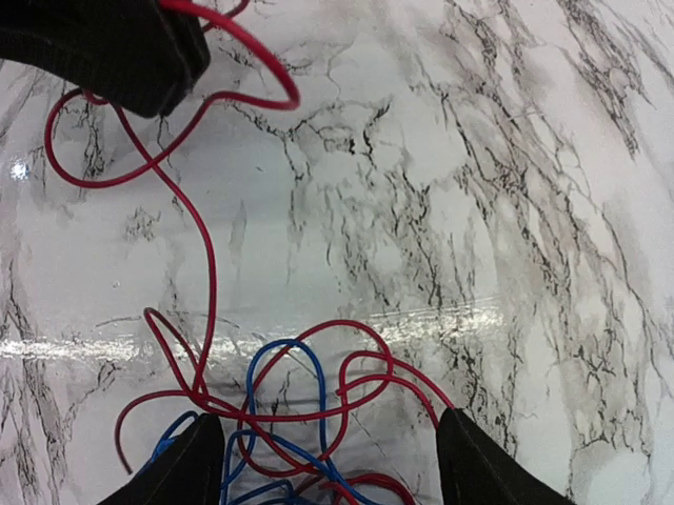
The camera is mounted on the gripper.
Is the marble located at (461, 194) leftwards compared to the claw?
No
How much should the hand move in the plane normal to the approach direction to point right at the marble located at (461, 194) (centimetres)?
Right 5.1 centimetres and up 4.9 centimetres
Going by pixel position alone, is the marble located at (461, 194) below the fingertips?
No
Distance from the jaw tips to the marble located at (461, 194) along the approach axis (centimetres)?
6.8 centimetres
